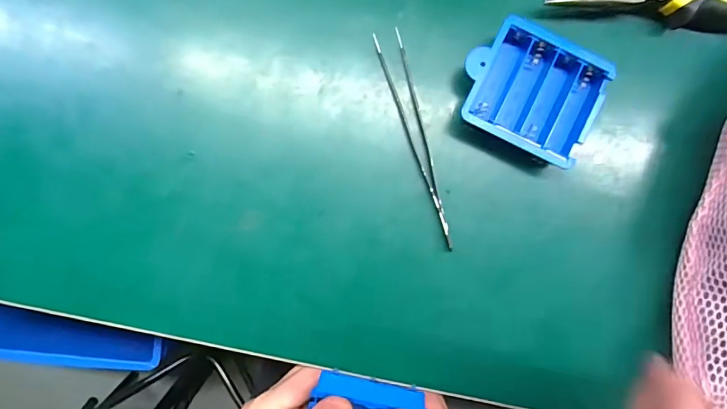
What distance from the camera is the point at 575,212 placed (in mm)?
262

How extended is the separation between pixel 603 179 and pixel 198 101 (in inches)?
9.76

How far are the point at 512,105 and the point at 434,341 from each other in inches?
5.78

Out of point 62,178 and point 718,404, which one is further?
point 62,178

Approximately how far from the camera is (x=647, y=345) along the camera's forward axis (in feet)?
0.811

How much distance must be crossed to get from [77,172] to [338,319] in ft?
0.578

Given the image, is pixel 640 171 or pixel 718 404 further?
pixel 640 171

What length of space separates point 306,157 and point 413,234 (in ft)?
0.259

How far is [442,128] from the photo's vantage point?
0.848 feet

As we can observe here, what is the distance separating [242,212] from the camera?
26.0 cm

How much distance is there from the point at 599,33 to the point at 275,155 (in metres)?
0.209

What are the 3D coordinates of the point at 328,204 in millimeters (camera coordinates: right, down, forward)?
(-21, 0, 258)

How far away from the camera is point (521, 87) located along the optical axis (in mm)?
252

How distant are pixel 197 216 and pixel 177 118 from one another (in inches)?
2.33

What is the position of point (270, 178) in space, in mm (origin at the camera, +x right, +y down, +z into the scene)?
(-56, -16, 261)

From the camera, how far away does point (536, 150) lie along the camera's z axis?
0.788 feet

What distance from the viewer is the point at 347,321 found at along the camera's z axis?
259mm

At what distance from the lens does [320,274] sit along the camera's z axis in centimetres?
25.9

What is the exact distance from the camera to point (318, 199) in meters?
0.258

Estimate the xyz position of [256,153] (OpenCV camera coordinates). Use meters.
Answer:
(-0.064, -0.031, 0.261)
